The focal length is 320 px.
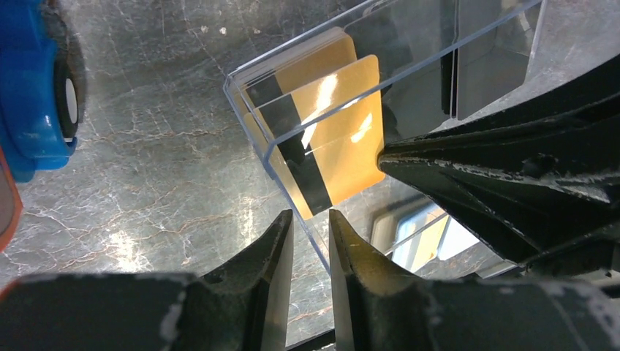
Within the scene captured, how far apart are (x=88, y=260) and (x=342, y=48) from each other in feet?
0.526

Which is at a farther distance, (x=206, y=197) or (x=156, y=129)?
(x=206, y=197)

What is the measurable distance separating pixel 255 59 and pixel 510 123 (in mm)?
105

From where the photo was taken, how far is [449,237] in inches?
12.01

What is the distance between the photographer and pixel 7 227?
0.083 metres

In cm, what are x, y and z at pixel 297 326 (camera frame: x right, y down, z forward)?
(-1.7, 14.2, 30.0)

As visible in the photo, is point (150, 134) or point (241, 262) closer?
point (241, 262)

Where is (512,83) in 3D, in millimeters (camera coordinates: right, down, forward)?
(130, -62, 208)

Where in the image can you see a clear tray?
(497,59)

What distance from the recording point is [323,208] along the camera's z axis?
15.9 cm

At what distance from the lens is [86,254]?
0.516 feet

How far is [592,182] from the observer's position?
0.086m

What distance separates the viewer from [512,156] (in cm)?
10.8

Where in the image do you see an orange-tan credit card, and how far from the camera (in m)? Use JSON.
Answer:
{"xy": [343, 124], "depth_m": 0.135}

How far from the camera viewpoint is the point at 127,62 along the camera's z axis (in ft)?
0.386

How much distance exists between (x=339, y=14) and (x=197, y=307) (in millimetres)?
141

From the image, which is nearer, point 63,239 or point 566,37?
point 63,239

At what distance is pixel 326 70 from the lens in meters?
0.120

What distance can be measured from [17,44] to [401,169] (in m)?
0.145
